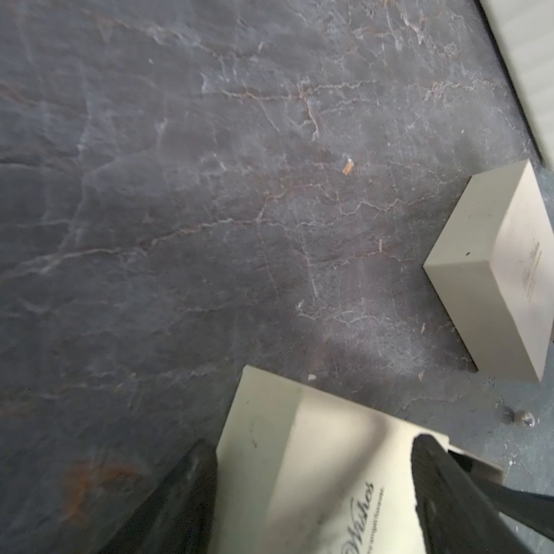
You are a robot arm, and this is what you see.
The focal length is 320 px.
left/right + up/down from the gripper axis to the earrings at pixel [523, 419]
6.4 inches right, then 4.5 inches down

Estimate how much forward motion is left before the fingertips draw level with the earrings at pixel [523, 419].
4.3 inches

